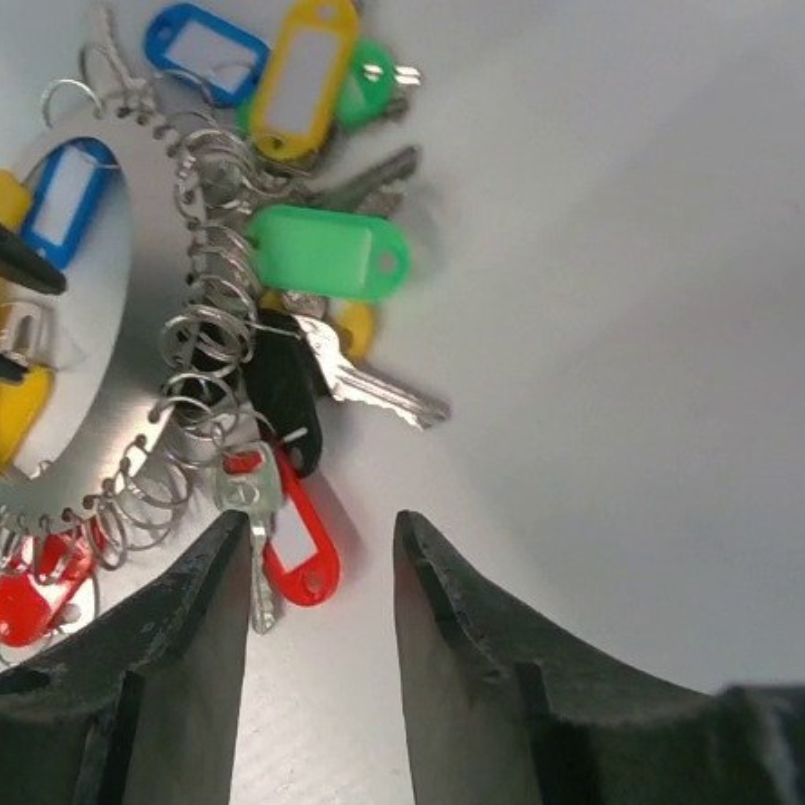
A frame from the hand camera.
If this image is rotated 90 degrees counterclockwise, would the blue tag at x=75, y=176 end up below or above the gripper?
Below.
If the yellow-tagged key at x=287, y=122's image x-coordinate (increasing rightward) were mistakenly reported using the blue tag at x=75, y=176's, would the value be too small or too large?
Too small.
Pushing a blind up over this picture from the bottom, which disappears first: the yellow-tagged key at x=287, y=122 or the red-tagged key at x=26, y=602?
The red-tagged key.
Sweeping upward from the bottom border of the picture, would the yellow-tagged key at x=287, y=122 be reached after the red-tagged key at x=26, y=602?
Yes.
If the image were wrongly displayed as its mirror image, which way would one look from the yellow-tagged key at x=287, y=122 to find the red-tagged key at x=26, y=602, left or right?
Right.
